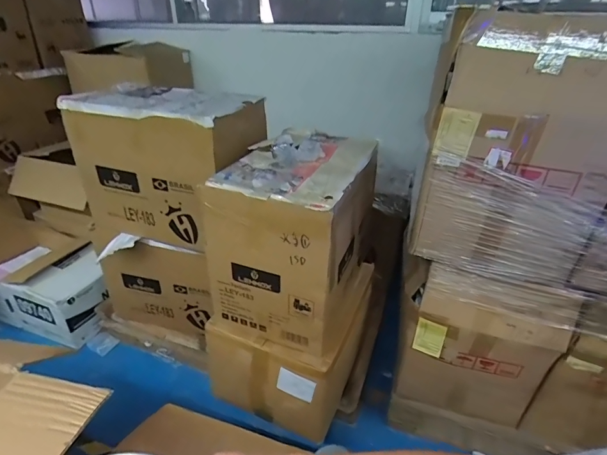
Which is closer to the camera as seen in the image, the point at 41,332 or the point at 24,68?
the point at 41,332

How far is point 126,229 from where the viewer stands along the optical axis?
120.8cm

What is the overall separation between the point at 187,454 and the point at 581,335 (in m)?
0.962

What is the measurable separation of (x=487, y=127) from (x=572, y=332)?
21.27 inches

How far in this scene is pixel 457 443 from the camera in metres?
1.124

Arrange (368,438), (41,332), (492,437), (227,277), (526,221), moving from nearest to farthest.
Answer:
(526,221)
(227,277)
(492,437)
(368,438)
(41,332)

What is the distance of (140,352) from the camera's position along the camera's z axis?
1.486 meters

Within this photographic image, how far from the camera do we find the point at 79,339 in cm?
149.9

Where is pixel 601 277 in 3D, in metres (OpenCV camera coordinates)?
(0.639, 0.108, 0.766)

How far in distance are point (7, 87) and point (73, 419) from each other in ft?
6.015

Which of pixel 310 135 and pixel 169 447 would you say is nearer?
pixel 169 447

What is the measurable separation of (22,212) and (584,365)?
2.314m

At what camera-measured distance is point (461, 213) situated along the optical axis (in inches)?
32.30

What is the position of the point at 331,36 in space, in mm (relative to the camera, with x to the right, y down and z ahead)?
(140, -979, 1825)

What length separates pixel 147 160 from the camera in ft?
3.432

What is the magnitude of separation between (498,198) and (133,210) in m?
1.048

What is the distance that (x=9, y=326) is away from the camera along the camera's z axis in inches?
64.42

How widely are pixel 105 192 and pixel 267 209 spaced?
685 mm

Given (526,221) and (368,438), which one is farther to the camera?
(368,438)

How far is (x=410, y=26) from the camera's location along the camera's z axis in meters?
1.522

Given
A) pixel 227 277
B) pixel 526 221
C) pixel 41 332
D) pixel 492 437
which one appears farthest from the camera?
pixel 41 332

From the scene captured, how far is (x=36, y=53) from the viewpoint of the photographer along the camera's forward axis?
180.2 cm

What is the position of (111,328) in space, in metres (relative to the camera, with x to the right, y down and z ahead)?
(-0.779, 0.411, 1.447)
